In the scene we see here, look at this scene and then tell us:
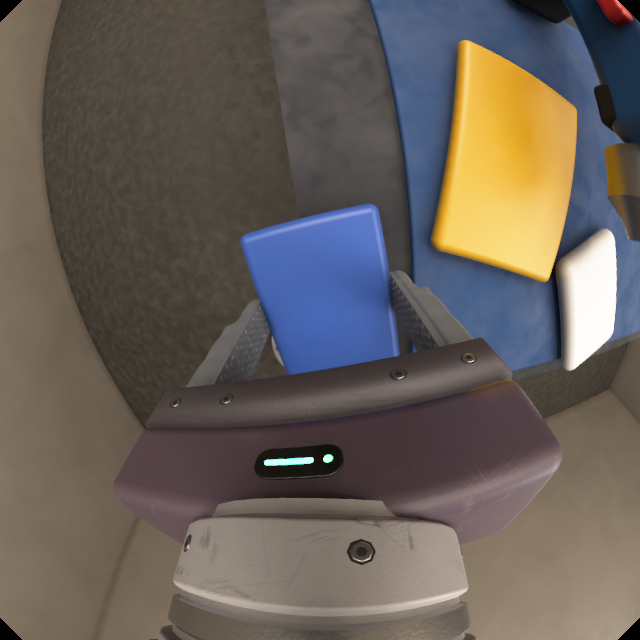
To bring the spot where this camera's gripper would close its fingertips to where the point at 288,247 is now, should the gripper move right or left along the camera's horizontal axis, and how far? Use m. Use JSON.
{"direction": "left", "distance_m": 0.025}

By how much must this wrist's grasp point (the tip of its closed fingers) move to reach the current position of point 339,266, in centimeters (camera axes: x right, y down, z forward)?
(0.7, -2.0, -2.4)

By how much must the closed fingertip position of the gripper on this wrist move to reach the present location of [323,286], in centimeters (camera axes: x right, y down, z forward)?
(-0.3, -0.8, -1.8)

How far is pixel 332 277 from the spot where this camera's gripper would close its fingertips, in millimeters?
24

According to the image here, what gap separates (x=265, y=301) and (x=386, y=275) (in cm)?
8.1

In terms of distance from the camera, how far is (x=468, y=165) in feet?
0.454

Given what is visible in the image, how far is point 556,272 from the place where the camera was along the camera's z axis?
173mm

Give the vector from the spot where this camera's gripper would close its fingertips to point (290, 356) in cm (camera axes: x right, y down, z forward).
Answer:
(-2.7, 4.1, 0.8)

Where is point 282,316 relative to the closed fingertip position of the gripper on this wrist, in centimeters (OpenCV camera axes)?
(-3.1, 1.1, -0.7)

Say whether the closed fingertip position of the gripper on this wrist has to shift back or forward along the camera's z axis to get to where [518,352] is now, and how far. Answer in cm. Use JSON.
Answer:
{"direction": "forward", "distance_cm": 3.7}

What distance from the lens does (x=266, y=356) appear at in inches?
45.19

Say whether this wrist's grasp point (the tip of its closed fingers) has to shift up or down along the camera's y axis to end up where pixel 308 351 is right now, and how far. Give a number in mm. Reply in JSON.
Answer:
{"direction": "down", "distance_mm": 37}

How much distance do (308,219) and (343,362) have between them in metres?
0.105

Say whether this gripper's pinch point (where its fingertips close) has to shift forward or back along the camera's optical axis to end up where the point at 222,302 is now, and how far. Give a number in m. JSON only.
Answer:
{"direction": "forward", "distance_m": 0.850}

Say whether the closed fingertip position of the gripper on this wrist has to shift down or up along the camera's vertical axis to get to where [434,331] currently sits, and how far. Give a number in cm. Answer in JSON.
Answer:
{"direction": "down", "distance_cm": 1.8}

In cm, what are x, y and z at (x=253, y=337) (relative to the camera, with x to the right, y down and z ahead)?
(-4.0, 1.0, 15.4)

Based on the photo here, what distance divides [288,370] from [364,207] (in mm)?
129

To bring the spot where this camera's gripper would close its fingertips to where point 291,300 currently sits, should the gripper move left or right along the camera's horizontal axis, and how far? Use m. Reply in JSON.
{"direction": "left", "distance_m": 0.024}

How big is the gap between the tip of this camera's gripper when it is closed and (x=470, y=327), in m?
0.134

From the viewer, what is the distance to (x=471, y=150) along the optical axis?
13.3 centimetres
